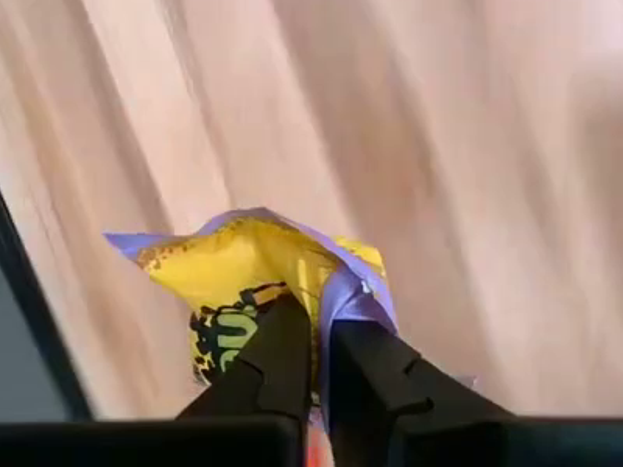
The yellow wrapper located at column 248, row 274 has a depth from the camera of 11.0 cm.
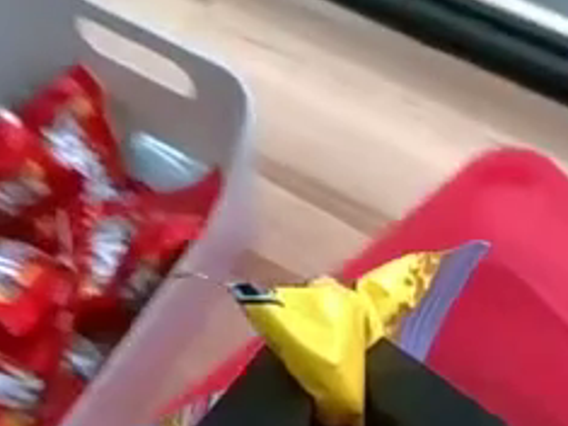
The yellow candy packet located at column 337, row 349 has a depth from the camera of 8.7 cm.
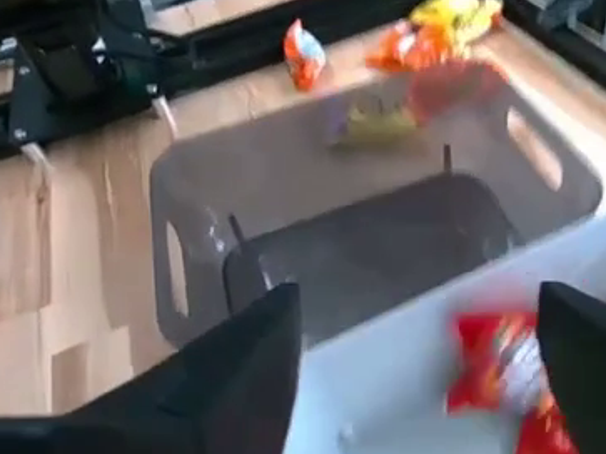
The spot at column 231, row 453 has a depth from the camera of 7.0 cm.
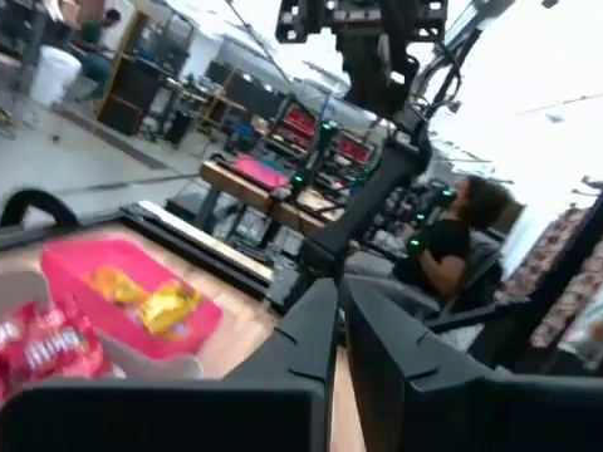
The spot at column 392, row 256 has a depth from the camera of 199.5 cm.
